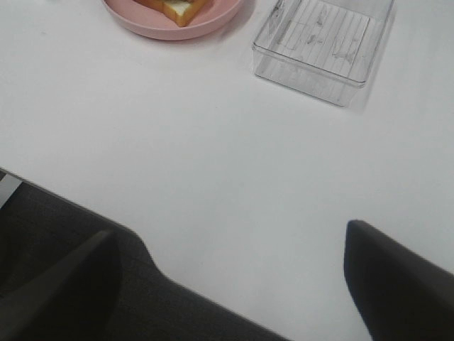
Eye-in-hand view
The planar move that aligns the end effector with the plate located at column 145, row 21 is 99 mm left and 72 mm up.
